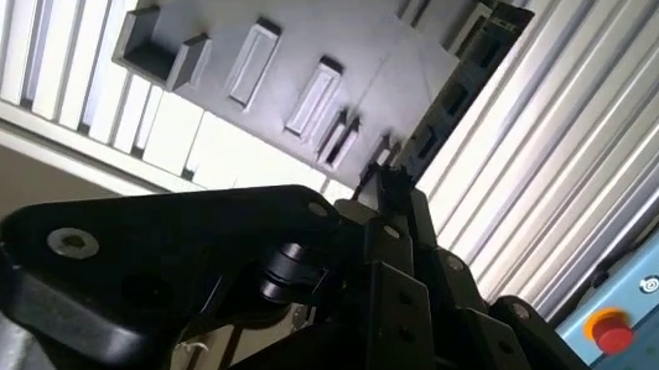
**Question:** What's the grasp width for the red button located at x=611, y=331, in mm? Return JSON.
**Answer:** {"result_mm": 27}

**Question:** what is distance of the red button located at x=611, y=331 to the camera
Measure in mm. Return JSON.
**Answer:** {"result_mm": 382}

